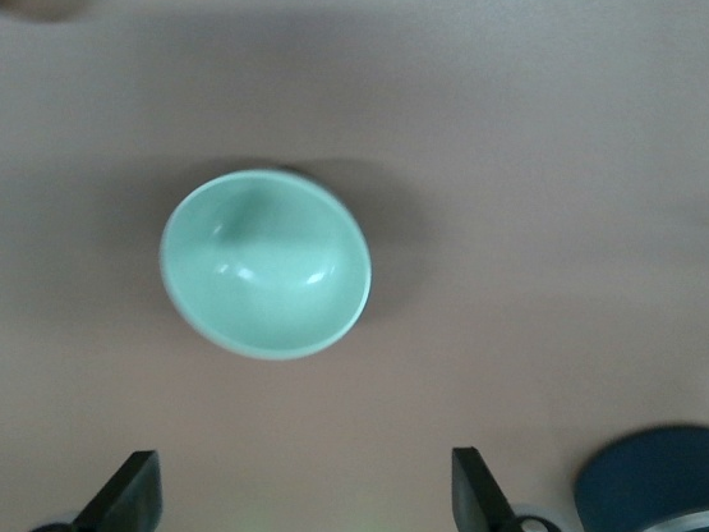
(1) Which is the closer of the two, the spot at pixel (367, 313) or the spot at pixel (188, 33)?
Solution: spot at pixel (188, 33)
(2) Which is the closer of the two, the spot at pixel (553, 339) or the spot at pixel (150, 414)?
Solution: spot at pixel (553, 339)
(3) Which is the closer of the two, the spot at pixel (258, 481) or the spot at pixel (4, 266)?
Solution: spot at pixel (4, 266)
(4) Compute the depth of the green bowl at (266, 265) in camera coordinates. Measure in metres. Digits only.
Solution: 0.362
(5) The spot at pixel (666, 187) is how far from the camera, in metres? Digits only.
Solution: 0.328
